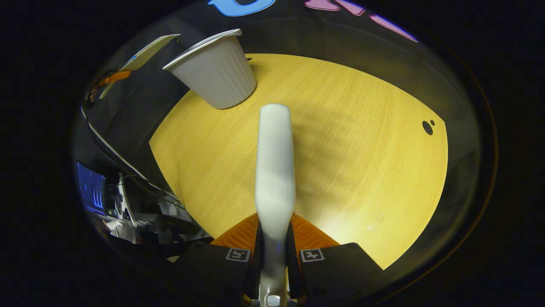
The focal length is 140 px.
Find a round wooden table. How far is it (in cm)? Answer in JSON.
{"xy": [349, 161], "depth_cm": 22.9}
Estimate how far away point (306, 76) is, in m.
0.32
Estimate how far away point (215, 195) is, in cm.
27.6
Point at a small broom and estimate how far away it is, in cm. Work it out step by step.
Position in the image: (275, 166)
Endpoints: (255, 205), (294, 205)
Span in pixels = 294 - 255 = 39 px
Actual span ~ 3.0 cm
Distance = focal length * actual span / span in pixels = 140 * 3.0 / 39 = 10.8 cm
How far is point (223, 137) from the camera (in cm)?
31.5
